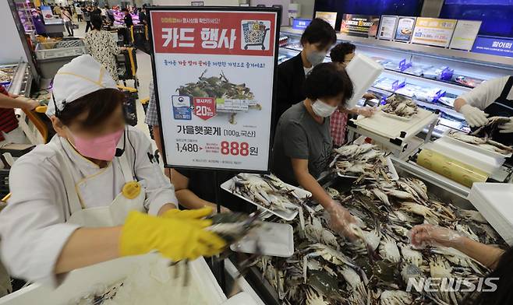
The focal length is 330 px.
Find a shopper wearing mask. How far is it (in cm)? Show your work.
Position in the image: (313, 139)
Endpoints: (316, 66), (331, 225)
Size in pixels = sqrt((331 - 316)^2 + (225 - 66)^2) = 160 px
Actual size ≈ 78.7 cm
Distance = focal length * actual size / size in pixels = 330 * 78.7 / 160 = 162.3 cm
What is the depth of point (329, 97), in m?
1.579
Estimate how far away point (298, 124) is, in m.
1.625
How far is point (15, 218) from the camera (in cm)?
84.5
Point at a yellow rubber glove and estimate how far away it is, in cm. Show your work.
Position in the image: (168, 237)
Endpoints: (122, 233), (225, 243)
Size in pixels = sqrt((225 - 122)^2 + (243 - 233)^2) = 103 px
Actual size ≈ 25.2 cm
Distance = focal length * actual size / size in pixels = 330 * 25.2 / 103 = 80.7 cm
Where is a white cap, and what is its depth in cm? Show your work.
Position in the image: (78, 82)
Endpoints: (46, 110), (102, 66)
Size in pixels = sqrt((102 - 46)^2 + (110 - 66)^2) = 71 px
Actual size ≈ 21.4 cm
Distance = focal length * actual size / size in pixels = 330 * 21.4 / 71 = 99.5 cm
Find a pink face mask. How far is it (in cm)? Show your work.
Position in the image: (98, 145)
Endpoints: (75, 148), (117, 144)
Size in pixels = sqrt((117 - 75)^2 + (148 - 144)^2) = 42 px
Actual size ≈ 13.8 cm
Distance = focal length * actual size / size in pixels = 330 * 13.8 / 42 = 108.4 cm
